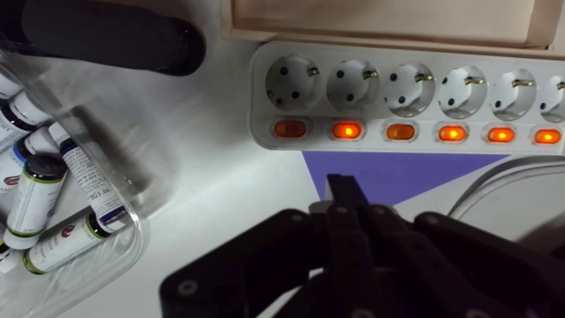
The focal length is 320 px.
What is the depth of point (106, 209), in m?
0.226
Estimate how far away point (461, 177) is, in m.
0.304
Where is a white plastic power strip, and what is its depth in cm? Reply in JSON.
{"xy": [322, 85], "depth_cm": 22.2}
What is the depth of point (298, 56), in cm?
22.1
